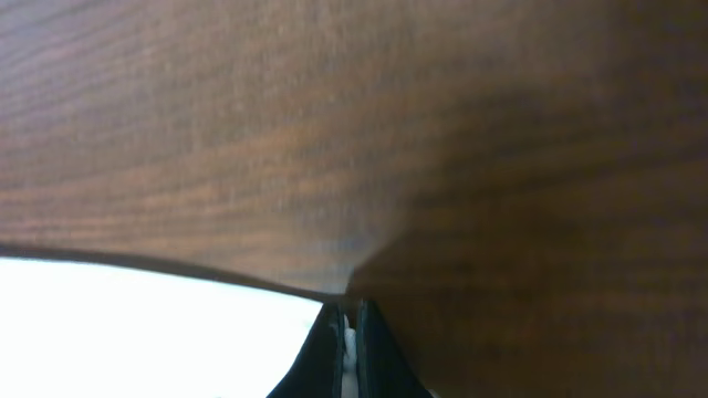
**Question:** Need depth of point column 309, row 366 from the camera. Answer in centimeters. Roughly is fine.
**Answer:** 6 centimeters.

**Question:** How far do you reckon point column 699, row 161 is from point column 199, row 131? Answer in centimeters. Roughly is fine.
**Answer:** Straight line: 13 centimeters.

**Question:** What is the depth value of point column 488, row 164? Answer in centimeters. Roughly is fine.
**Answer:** About 9 centimeters from the camera.

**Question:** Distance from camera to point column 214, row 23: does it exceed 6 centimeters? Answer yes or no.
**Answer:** Yes

